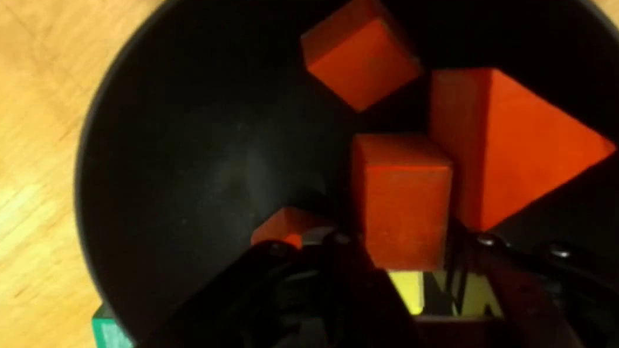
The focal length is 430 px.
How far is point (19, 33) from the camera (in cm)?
17.2
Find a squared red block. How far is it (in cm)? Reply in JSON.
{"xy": [406, 213], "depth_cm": 14.1}
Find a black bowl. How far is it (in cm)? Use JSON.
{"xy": [198, 107], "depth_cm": 15.1}
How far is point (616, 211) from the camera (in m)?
0.128
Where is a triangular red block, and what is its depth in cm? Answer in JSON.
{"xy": [532, 148], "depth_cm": 12.0}
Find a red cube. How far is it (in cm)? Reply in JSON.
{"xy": [362, 66], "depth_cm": 14.0}
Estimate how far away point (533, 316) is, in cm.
8.8
